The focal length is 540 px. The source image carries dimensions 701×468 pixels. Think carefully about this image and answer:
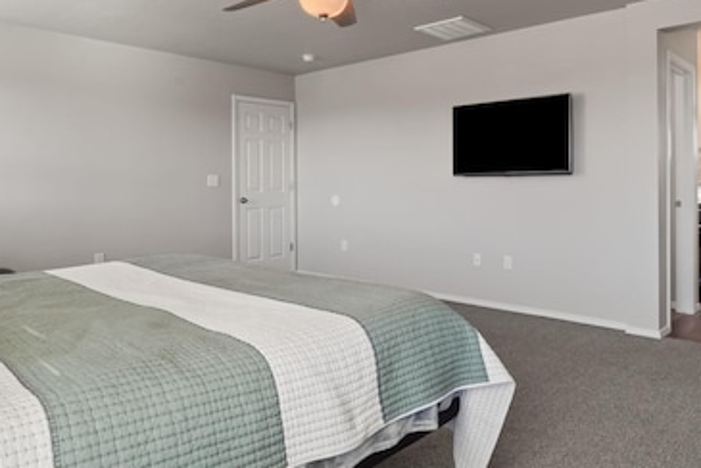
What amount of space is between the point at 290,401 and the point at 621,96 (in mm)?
3679

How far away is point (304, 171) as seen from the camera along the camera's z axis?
21.0 feet

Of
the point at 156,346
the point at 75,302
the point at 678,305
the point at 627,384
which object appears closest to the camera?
the point at 156,346

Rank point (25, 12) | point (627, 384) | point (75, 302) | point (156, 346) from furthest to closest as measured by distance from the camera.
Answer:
point (25, 12) > point (627, 384) > point (75, 302) > point (156, 346)

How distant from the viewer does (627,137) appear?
13.0 ft

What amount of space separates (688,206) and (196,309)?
441 centimetres

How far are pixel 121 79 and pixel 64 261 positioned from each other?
5.58ft

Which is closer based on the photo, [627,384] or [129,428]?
[129,428]

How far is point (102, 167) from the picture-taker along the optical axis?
15.9 feet

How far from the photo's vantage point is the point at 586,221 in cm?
430

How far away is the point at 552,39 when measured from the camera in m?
4.28

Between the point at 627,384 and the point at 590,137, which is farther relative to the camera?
the point at 590,137

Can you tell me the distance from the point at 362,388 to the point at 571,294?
327 cm

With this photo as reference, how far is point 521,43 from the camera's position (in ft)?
14.6

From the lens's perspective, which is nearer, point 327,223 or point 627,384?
point 627,384

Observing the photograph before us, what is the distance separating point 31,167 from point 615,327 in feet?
15.9

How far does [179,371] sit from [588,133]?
384 centimetres

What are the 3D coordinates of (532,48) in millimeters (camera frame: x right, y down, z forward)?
(1560, -1596, 4405)

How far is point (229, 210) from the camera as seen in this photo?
230 inches

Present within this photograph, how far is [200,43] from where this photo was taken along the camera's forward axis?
188 inches

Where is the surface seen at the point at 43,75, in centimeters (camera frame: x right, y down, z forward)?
(-257, -134, 440)

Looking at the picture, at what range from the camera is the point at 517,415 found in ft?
8.88

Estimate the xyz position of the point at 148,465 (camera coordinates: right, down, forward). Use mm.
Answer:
(-431, 486, 1224)
